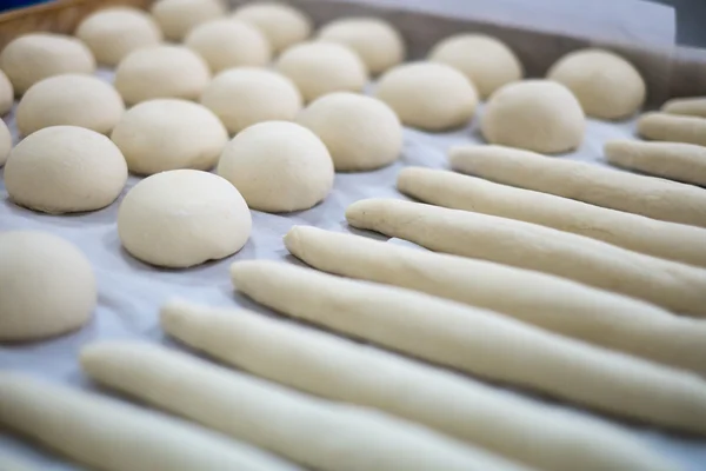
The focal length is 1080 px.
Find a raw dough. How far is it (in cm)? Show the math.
Location: (182, 219)
Opposite edges: (118, 221), (250, 217)
Apparent size = sqrt((250 - 118)**2 + (221 - 217)**2) = 132 px
Real size ~ 7.5 cm
Distance = focal length * real size / apparent size = 1080 * 7.5 / 132 = 61.4 cm
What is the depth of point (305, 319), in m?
0.56
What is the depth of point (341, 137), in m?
0.72
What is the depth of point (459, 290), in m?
0.56
